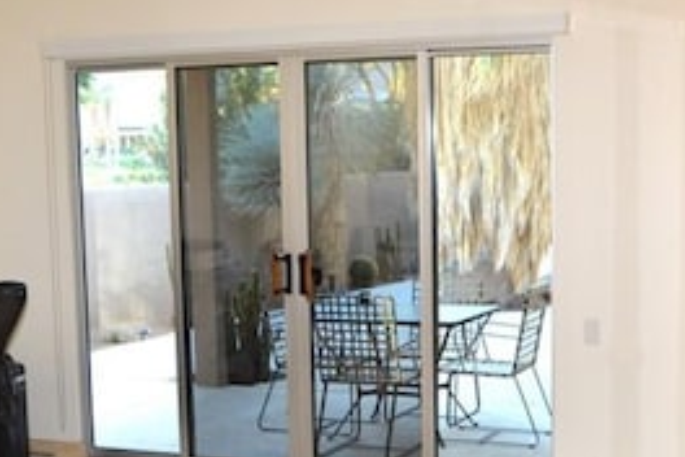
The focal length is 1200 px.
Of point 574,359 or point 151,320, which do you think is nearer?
point 574,359

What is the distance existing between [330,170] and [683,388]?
202 centimetres

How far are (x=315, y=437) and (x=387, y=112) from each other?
5.58ft

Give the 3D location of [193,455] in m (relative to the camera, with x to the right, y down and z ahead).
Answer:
(-0.81, 1.24, 6.48)

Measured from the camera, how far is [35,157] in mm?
6634

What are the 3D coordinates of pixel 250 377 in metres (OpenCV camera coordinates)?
(-0.49, 0.79, 6.35)

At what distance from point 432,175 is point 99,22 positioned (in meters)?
1.99

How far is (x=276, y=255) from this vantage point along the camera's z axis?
6.20 m

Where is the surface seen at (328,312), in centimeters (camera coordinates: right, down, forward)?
(-7, 43, 614)

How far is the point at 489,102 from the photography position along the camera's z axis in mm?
5814

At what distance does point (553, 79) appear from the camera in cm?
556

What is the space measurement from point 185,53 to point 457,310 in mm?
1921

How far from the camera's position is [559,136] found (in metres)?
5.57

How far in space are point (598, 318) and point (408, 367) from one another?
1.01m

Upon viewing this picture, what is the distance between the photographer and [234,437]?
6.42 m

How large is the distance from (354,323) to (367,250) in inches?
15.0

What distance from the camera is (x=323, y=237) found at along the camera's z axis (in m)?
6.12

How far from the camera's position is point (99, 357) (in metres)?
6.76

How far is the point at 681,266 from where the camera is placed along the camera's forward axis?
213 inches
